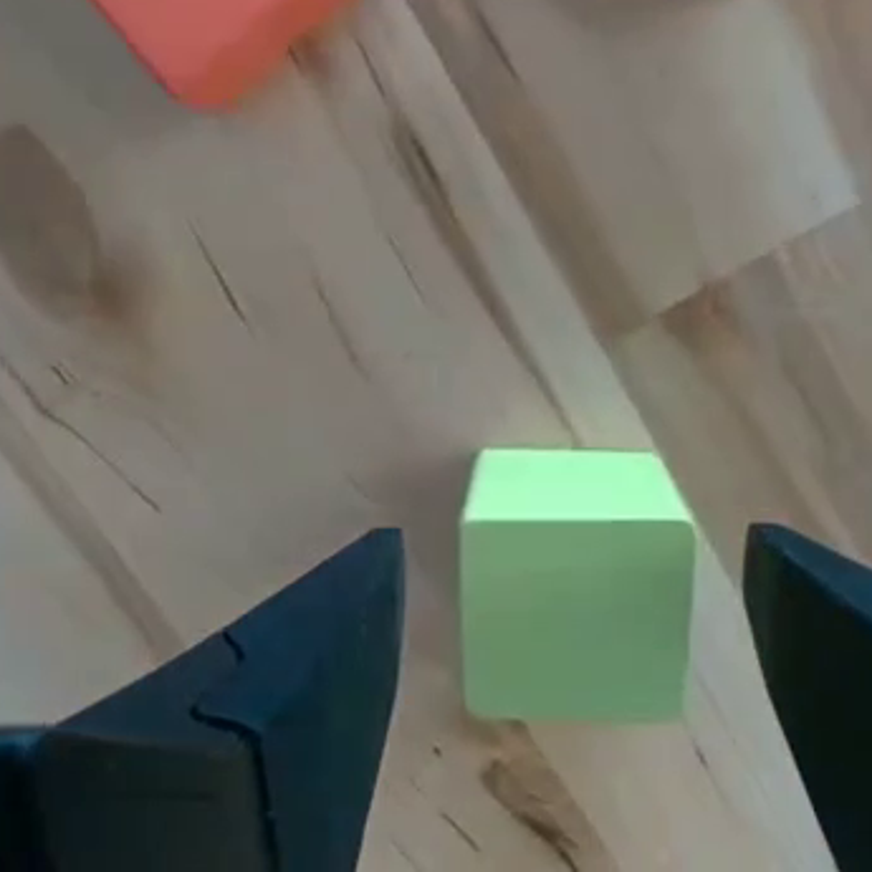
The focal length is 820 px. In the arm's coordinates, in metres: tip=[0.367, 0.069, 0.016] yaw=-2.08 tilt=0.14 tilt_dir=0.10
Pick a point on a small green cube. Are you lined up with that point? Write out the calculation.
Small green cube: at (572, 585)
Going straight down, the gripper lands at: (584, 558)
Error right in the picture ≈ -0.002 m
Error up in the picture ≈ -0.001 m
Picture right, in the arm's axes = (cos(yaw), sin(yaw)) = (cos(-2.08), sin(-2.08)) = (-0.487, -0.873)
Picture up, in the arm's axes = (-sin(yaw), cos(yaw)) = (0.873, -0.487)
Move = error right × picture right + error up × picture up = -0.002 × (-0.487, -0.873) + (-0.001) × (0.873, -0.487) = (0.000, 0.002) m
Goal = tip + move = (0.367, 0.069) + (0.000, 0.002) = (0.367, 0.071) m
Length of the move = √(0.000² + 0.002²) = 0.002 m
Lined up (within 0.02 m)? 0.002 < 0.02, so yes
